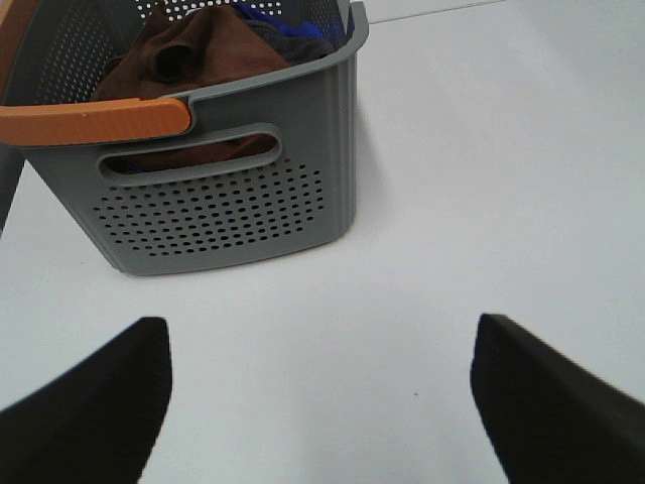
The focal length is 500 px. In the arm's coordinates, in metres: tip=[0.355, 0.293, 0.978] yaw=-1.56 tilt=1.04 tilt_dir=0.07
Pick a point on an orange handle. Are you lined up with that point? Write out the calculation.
Orange handle: pixel (91, 118)
Spot straight below the gripper: below the image
Gap right in the image ≈ -0.139 m
Gap up in the image ≈ 0.180 m
Image right, in the arm's axes = (cos(yaw), sin(yaw)) = (cos(-1.56), sin(-1.56)) = (0.011, -1.000)
Image up, in the arm's axes = (-sin(yaw), cos(yaw)) = (1.000, 0.011)
Move = gap right * image right + gap up * image up = -0.139 * (0.011, -1.000) + 0.180 * (1.000, 0.011) = (0.178, 0.141) m
Goal = tip + move = (0.355, 0.293) + (0.178, 0.141) = (0.533, 0.434) m
Distance to move = sqrt(0.178^2 + 0.141^2) = 0.227 m
Lined up (within 0.02 m)? 0.227 >= 0.02, so no
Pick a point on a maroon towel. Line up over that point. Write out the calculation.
Maroon towel: pixel (196, 49)
Spot straight below the gripper: below the image
Gap right in the image ≈ -0.118 m
Gap up in the image ≈ 0.341 m
Image right, in the arm's axes = (cos(yaw), sin(yaw)) = (cos(-1.56), sin(-1.56)) = (0.011, -1.000)
Image up, in the arm's axes = (-sin(yaw), cos(yaw)) = (1.000, 0.011)
Move = gap right * image right + gap up * image up = -0.118 * (0.011, -1.000) + 0.341 * (1.000, 0.011) = (0.340, 0.122) m
Goal = tip + move = (0.355, 0.293) + (0.340, 0.122) = (0.695, 0.415) m
Distance to move = sqrt(0.340^2 + 0.122^2) = 0.361 m
Already lined up (within 0.02 m)? 0.361 >= 0.02, so no
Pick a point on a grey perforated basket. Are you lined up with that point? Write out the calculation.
Grey perforated basket: pixel (222, 206)
Spot straight below the gripper: below the image
Gap right in the image ≈ -0.087 m
Gap up in the image ≈ 0.194 m
Image right, in the arm's axes = (cos(yaw), sin(yaw)) = (cos(-1.56), sin(-1.56)) = (0.011, -1.000)
Image up, in the arm's axes = (-sin(yaw), cos(yaw)) = (1.000, 0.011)
Move = gap right * image right + gap up * image up = -0.087 * (0.011, -1.000) + 0.194 * (1.000, 0.011) = (0.193, 0.089) m
Goal = tip + move = (0.355, 0.293) + (0.193, 0.089) = (0.548, 0.382) m
Distance to move = sqrt(0.193^2 + 0.089^2) = 0.213 m
Lined up (within 0.02 m)? 0.213 >= 0.02, so no
